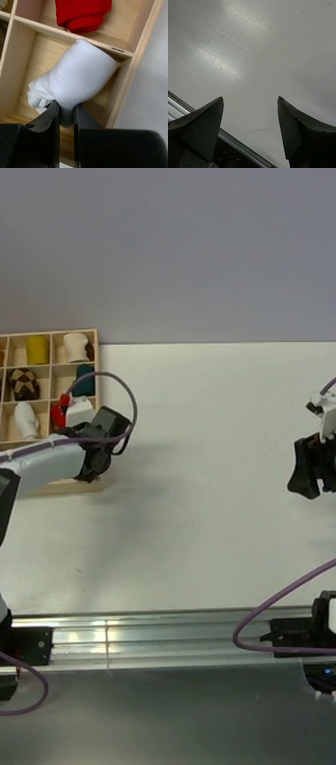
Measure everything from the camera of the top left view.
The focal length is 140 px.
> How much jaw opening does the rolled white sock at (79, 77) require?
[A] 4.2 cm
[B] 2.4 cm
A
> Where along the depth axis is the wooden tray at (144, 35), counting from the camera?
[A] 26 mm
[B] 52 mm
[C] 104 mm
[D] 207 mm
C
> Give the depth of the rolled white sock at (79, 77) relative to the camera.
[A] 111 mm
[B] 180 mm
A
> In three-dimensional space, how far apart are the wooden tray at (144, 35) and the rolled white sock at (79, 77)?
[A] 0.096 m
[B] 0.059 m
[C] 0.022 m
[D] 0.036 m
B
